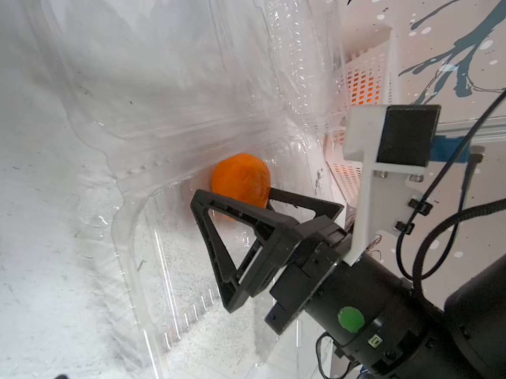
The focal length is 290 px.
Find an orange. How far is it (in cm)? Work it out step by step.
Location: (241, 178)
Edges: (215, 168), (270, 185)
Apparent size = √((270 - 215)² + (185 - 168)²) = 58 px
Real size ≈ 5.3 cm
Distance from the camera = focal length × real size / apparent size = 290 × 5.3 / 58 = 26.5 cm
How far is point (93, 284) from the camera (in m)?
0.171
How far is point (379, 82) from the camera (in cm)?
50.9
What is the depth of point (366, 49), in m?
0.576
